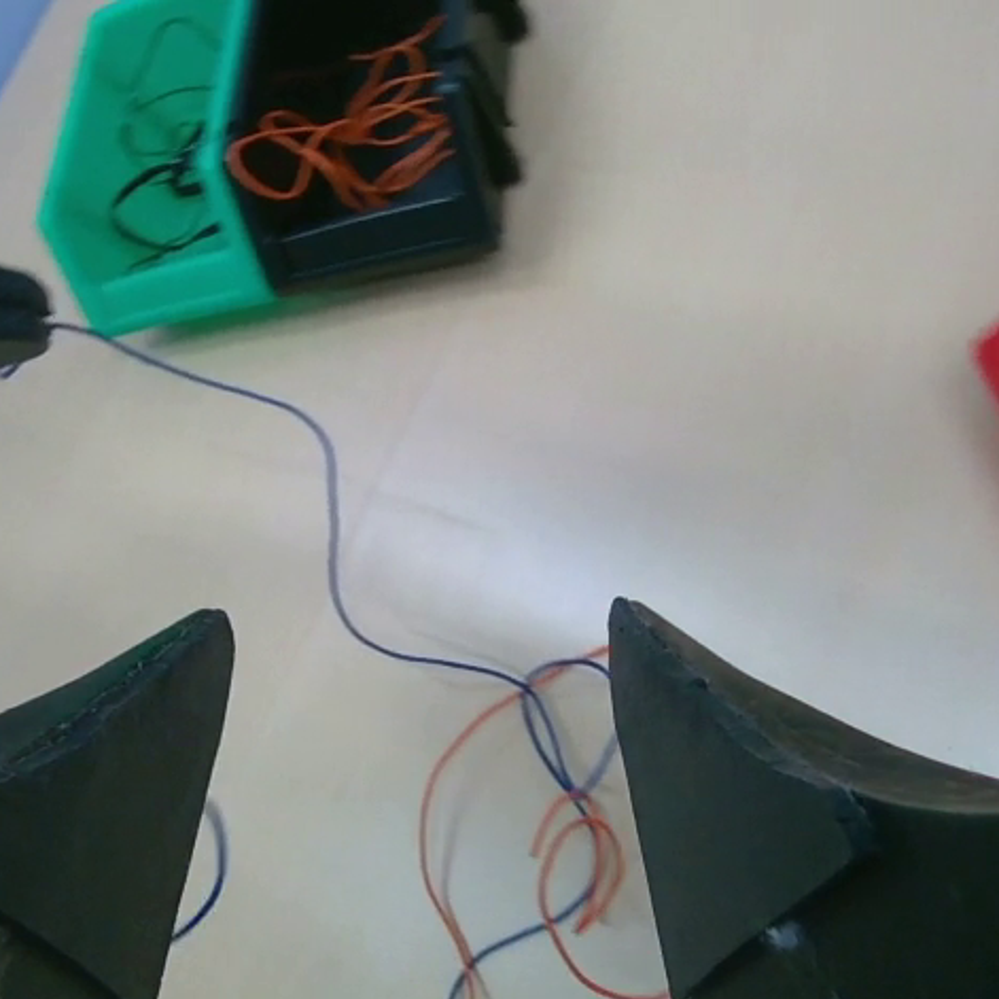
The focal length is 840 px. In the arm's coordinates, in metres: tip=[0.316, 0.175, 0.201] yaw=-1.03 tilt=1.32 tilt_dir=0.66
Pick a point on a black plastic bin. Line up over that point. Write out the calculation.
Black plastic bin: at (312, 242)
Spot straight below the gripper: (654, 753)
Offset right in the picture ≈ -0.119 m
Offset up in the picture ≈ 0.230 m
Picture right, in the arm's axes = (cos(yaw), sin(yaw)) = (cos(-1.03), sin(-1.03)) = (0.515, -0.857)
Picture up, in the arm's axes = (-sin(yaw), cos(yaw)) = (0.857, 0.515)
Move = offset right · picture right + offset up · picture up = -0.119 · (0.515, -0.857) + 0.230 · (0.857, 0.515) = (0.136, 0.220) m
Target = tip + move = (0.316, 0.175) + (0.136, 0.220) = (0.452, 0.395) m
Length of the move = √(0.136² + 0.220²) = 0.259 m
Lined up already (within 0.02 m)? 0.259 ≥ 0.02, so no
